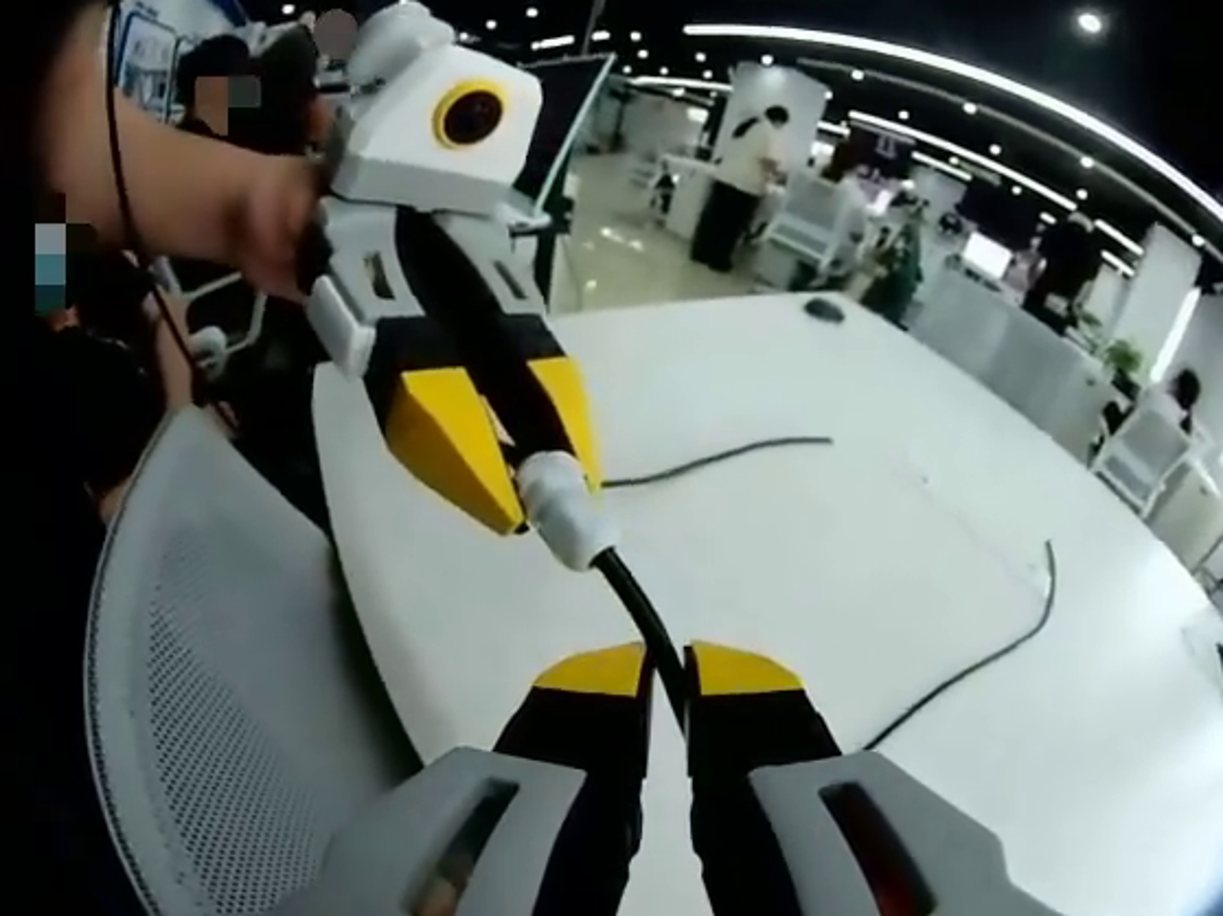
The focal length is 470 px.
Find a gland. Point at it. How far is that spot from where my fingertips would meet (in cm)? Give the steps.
Where the fingertips would meet: at (665, 631), depth ~ 12.5 cm
Gland: at (553, 498), depth ~ 11.4 cm
Ahead = object depth - fingertip depth = 11.4 - 12.5 = -1.1 cm
Right of the fingertips ~ -2.9 cm
Down from the fingertips ~ -4.2 cm
Straight-line distance = sqrt(ahead**2 + right**2 + down**2) = sqrt((-1.1)**2 + (-2.9)**2 + (-4.2)**2) = 5.2 cm
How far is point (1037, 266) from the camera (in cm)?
215.1
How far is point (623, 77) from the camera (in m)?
4.753
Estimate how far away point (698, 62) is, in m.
4.653
